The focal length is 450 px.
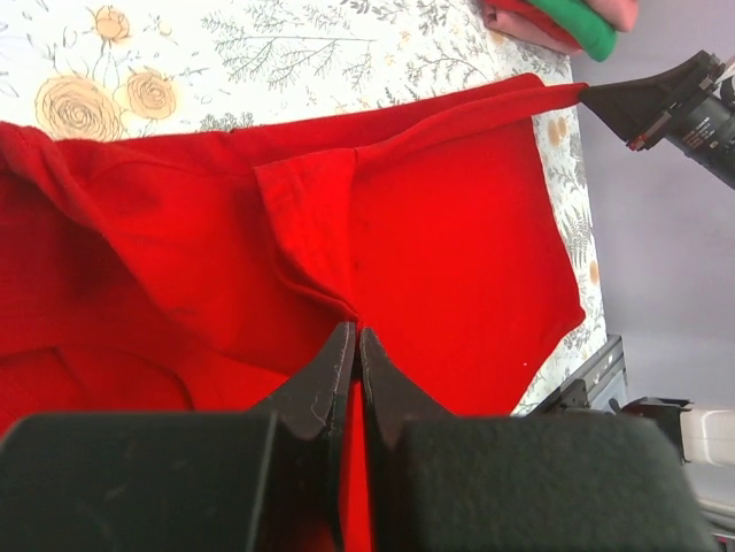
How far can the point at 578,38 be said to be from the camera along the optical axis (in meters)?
0.591

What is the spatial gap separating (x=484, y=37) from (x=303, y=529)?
1.935 feet

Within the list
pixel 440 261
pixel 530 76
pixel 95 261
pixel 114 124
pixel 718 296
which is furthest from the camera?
pixel 718 296

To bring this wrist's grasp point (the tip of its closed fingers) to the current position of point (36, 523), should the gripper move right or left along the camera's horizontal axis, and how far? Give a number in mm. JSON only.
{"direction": "left", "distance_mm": 19}

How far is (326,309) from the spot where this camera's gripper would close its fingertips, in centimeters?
5.1

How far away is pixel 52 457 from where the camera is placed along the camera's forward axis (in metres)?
0.031

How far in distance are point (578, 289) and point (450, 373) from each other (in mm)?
291

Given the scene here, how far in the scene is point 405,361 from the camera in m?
0.391

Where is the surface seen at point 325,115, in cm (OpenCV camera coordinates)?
(-2.5, -12.6, 34.5)

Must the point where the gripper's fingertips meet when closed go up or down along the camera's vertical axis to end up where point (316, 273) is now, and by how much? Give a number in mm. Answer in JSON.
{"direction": "up", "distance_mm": 21}

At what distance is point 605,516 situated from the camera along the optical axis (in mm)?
29

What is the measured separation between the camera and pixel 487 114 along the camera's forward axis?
47.0 cm

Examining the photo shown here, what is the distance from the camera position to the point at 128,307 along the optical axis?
0.229m

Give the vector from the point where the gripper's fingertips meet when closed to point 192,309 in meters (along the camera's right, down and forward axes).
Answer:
(-0.071, -0.005, 0.047)

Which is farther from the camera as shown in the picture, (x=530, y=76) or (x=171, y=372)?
(x=530, y=76)

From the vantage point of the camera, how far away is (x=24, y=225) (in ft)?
0.660

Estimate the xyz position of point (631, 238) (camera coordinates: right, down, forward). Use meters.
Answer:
(0.450, -0.069, 0.736)

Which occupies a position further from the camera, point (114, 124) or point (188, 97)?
point (188, 97)

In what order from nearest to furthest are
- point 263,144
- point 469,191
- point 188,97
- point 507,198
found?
point 188,97
point 263,144
point 469,191
point 507,198

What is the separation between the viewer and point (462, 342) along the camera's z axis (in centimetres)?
45.2

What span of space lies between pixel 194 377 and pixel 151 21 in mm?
206

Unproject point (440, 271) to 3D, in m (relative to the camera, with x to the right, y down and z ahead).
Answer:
(0.079, -0.008, 0.433)

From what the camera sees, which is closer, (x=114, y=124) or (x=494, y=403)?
(x=114, y=124)

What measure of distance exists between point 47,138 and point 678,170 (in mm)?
790

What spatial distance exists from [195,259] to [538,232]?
48.8 cm

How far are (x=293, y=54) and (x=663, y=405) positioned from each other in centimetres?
52.8

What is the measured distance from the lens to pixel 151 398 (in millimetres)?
241
